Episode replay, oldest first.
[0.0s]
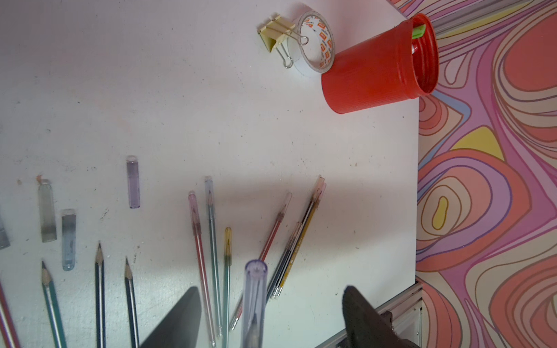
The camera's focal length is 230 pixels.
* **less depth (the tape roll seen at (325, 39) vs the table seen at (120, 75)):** the table
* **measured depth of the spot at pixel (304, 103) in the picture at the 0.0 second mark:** 0.40 metres
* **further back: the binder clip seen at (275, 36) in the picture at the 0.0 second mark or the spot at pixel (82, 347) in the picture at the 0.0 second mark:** the binder clip seen at (275, 36) in the picture at the 0.0 second mark
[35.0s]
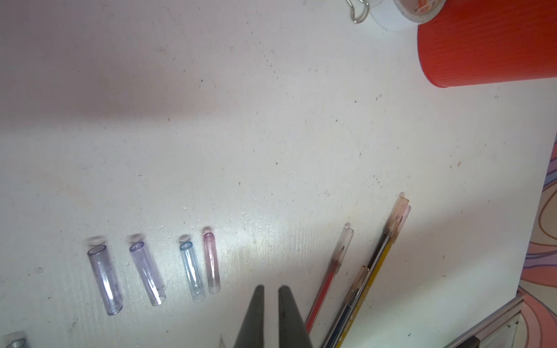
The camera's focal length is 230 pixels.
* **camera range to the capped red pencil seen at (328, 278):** 0.25 metres
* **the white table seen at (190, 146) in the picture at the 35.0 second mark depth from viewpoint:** 0.16 metres
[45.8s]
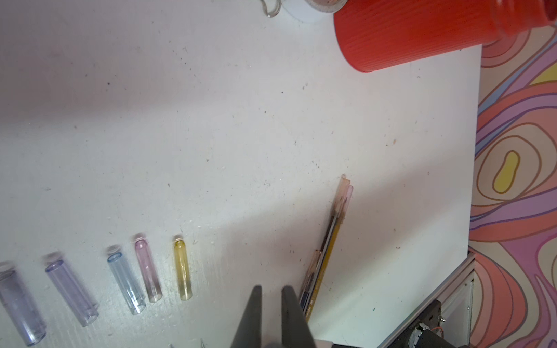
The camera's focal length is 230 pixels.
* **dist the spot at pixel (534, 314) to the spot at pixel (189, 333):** 0.76 metres
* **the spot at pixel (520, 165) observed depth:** 0.51 metres
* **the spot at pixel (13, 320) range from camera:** 0.14 metres
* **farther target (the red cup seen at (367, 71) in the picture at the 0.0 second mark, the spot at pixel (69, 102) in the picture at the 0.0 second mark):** the red cup seen at (367, 71) in the picture at the 0.0 second mark
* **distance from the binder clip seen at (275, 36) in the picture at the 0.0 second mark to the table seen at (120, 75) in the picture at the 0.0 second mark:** 0.21 metres
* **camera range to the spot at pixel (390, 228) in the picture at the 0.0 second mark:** 0.60 metres
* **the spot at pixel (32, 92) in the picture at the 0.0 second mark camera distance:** 0.19 metres
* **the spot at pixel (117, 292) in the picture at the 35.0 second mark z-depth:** 0.16 metres
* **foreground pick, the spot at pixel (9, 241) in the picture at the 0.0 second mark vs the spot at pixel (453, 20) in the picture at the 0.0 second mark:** the spot at pixel (9, 241) in the picture at the 0.0 second mark
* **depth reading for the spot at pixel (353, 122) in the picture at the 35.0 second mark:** 0.23 metres
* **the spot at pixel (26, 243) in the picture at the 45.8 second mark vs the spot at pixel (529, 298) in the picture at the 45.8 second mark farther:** the spot at pixel (529, 298) in the picture at the 45.8 second mark
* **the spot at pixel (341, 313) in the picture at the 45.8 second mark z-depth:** 0.33 metres
